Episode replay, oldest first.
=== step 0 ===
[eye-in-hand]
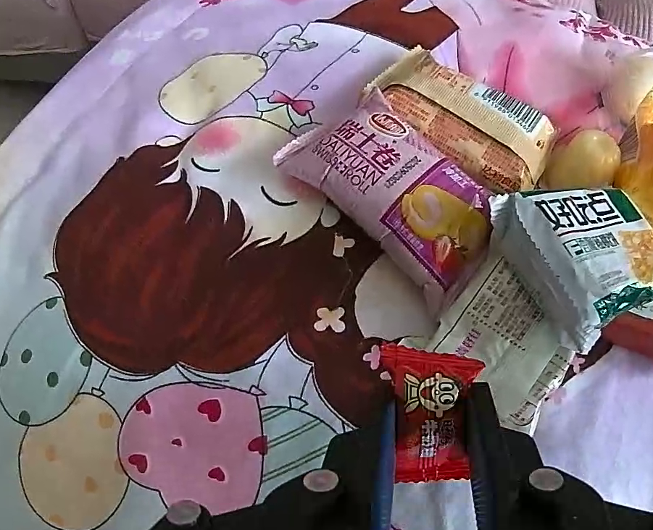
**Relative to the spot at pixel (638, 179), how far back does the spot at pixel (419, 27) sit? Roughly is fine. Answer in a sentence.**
Relative to the spot at pixel (638, 179), the spot at pixel (419, 27) is further back by 0.11 m.

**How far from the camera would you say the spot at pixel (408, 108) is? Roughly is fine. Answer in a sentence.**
Measured from the camera, the spot at pixel (408, 108) is 0.21 m away.

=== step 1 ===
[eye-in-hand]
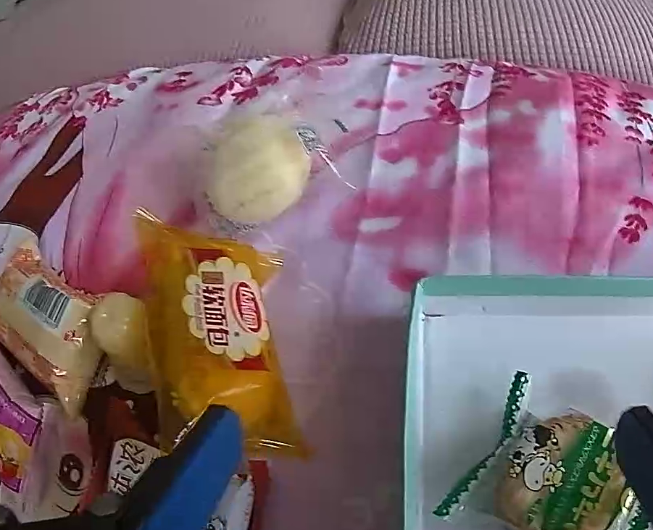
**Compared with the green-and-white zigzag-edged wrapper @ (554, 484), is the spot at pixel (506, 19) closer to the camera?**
no

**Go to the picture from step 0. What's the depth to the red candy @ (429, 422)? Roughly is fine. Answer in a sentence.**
By my estimate, the red candy @ (429, 422) is 0.11 m from the camera.

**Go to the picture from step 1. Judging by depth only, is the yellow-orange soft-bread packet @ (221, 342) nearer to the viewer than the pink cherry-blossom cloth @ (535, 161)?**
yes

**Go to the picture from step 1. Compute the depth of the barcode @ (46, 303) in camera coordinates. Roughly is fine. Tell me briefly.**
The barcode @ (46, 303) lies at roughly 0.20 m from the camera.

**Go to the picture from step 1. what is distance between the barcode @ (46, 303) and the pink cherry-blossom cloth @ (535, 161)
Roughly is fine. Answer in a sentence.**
Taking depth into account, the barcode @ (46, 303) and the pink cherry-blossom cloth @ (535, 161) are 0.27 m apart.

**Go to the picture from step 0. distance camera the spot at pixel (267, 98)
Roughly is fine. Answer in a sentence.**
The distance from the camera to the spot at pixel (267, 98) is 0.24 m.

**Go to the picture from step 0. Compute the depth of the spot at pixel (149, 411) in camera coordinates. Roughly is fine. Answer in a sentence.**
The estimated depth of the spot at pixel (149, 411) from the camera is 0.17 m.

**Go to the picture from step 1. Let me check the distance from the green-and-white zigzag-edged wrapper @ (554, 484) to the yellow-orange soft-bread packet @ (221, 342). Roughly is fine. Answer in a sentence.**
The Euclidean distance from the green-and-white zigzag-edged wrapper @ (554, 484) to the yellow-orange soft-bread packet @ (221, 342) measures 0.13 m.

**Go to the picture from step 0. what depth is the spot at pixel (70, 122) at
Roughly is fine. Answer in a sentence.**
Looking through the camera, the spot at pixel (70, 122) is about 0.25 m away.

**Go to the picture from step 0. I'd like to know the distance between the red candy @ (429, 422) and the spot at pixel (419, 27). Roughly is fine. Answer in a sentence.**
The actual distance between the red candy @ (429, 422) and the spot at pixel (419, 27) is close to 0.26 m.

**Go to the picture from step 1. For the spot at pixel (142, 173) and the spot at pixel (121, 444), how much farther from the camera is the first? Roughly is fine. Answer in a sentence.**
The camera's distance to the spot at pixel (142, 173) is greater than its distance to the spot at pixel (121, 444) by 0.10 m.

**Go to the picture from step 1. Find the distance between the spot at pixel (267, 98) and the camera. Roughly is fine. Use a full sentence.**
The camera's distance to the spot at pixel (267, 98) comes out to 0.28 m.

